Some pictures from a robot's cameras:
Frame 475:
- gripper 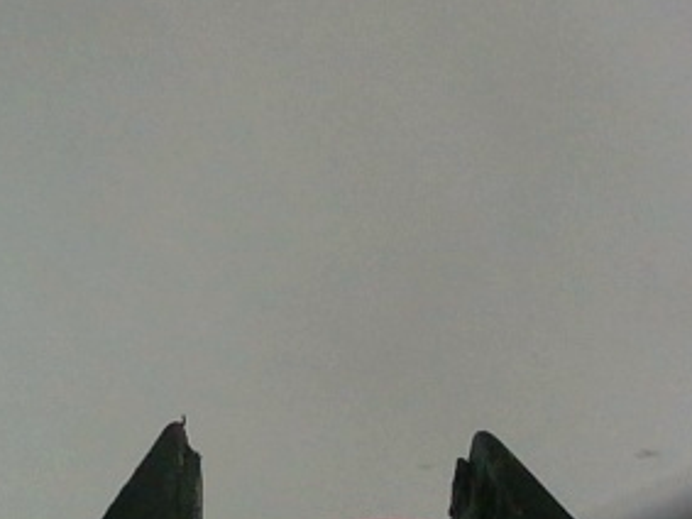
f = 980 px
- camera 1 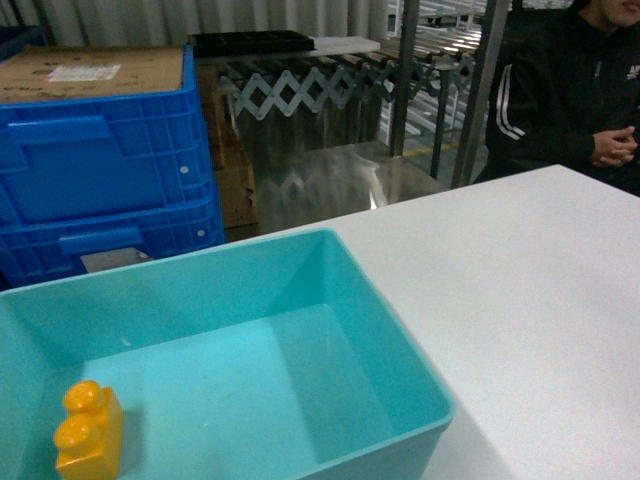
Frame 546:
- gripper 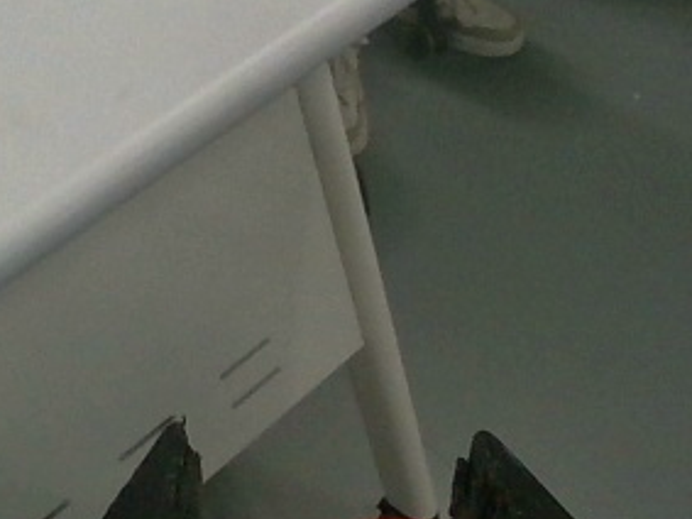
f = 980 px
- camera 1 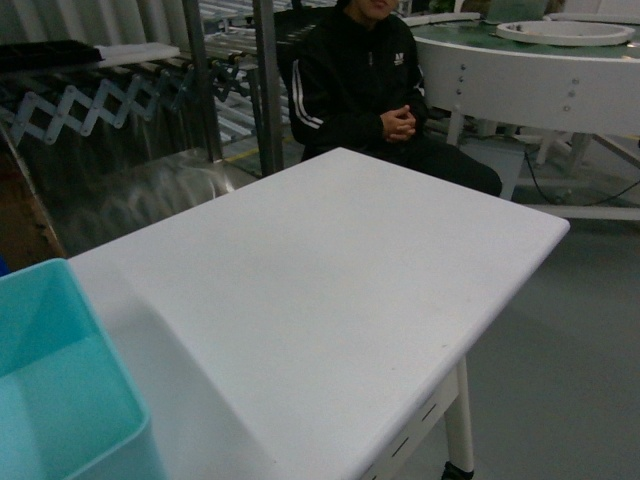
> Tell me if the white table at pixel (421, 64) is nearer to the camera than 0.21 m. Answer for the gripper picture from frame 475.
No.
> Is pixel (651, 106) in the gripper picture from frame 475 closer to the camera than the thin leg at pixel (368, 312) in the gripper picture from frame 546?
Yes.
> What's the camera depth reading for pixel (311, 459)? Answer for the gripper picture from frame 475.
0.299 m.
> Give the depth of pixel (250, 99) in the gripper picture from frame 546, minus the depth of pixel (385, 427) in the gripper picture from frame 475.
0.105 m.
